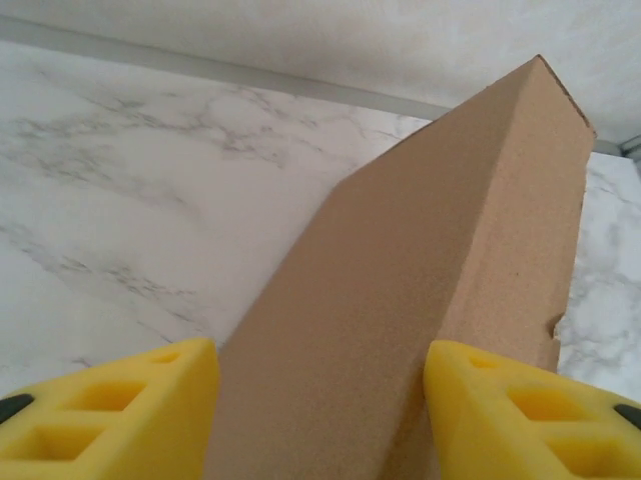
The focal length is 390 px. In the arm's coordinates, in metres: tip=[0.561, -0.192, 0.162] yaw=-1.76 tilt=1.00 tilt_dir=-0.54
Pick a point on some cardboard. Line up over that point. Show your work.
Cardboard: at (446, 240)
Spot straight below the gripper: (198, 379)
Gap right in the image ≈ 0.042 m
Gap up in the image ≈ 0.038 m
Image right, in the arm's axes = (cos(yaw), sin(yaw)) = (cos(-1.76), sin(-1.76)) = (-0.188, -0.982)
Image up, in the arm's axes = (-sin(yaw), cos(yaw)) = (0.982, -0.188)
Move = gap right × image right + gap up × image up = 0.042 × (-0.188, -0.982) + 0.038 × (0.982, -0.188) = (0.029, -0.048) m
Target = tip + move = (0.561, -0.192) + (0.029, -0.048) = (0.590, -0.240) m
Distance to move = √(0.029² + (-0.048)²) = 0.056 m
Lined up before moving (within 0.02 m)? 0.056 ≥ 0.02, so no
